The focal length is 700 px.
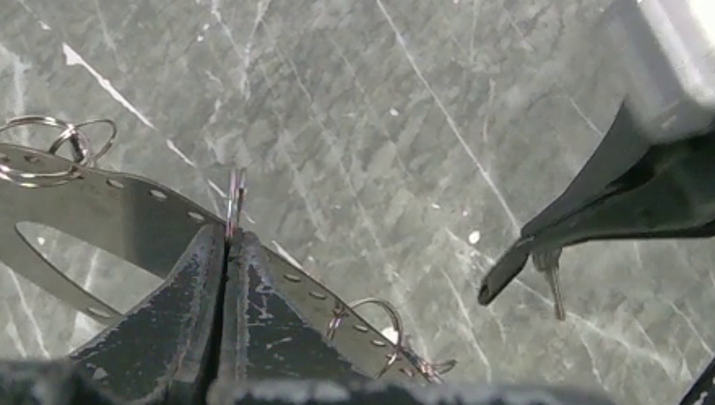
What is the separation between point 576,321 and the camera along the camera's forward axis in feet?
1.349

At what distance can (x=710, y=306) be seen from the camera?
416 millimetres

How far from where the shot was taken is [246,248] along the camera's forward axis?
0.129 m

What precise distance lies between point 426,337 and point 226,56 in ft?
0.741

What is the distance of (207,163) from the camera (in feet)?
1.442

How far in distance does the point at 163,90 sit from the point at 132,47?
0.044 m

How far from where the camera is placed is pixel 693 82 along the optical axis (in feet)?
0.613

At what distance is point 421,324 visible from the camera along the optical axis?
407 millimetres

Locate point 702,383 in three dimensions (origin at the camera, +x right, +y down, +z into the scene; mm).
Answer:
(180, 94, 402)

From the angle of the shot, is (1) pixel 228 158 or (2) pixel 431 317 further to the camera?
(1) pixel 228 158

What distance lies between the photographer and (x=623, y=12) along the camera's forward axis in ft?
0.656

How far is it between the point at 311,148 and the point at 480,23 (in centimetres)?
14.8

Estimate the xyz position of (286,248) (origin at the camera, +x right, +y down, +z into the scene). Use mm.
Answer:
(-43, 27, 421)

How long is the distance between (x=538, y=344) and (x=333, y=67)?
0.212 m

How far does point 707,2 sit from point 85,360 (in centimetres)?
17.4

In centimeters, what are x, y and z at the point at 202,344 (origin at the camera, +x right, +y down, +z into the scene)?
(-2.0, 1.8, 8.7)

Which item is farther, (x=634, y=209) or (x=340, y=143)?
(x=340, y=143)

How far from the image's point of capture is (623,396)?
397mm

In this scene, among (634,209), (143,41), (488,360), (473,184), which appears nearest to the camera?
(634,209)

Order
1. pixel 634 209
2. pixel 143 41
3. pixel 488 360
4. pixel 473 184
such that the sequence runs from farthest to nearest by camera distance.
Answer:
pixel 143 41
pixel 473 184
pixel 488 360
pixel 634 209

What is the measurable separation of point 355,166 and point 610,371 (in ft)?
0.593

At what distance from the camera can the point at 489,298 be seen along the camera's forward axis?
40.7cm

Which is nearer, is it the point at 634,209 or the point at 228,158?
the point at 634,209
